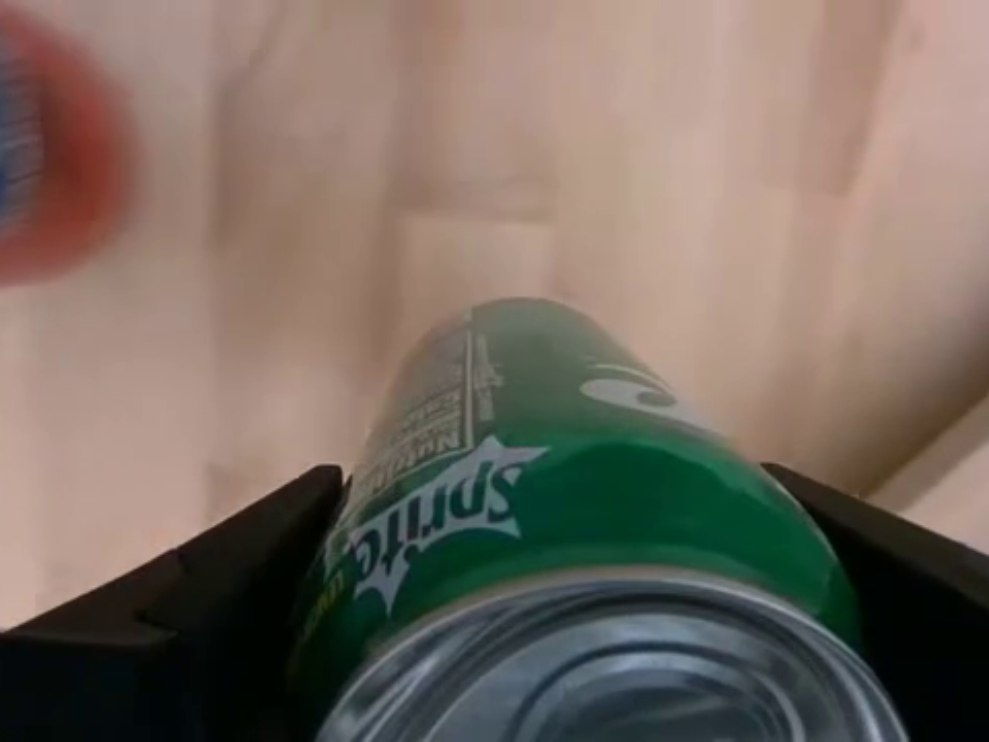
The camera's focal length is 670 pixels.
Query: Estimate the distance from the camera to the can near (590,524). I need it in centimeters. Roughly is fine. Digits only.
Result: 6
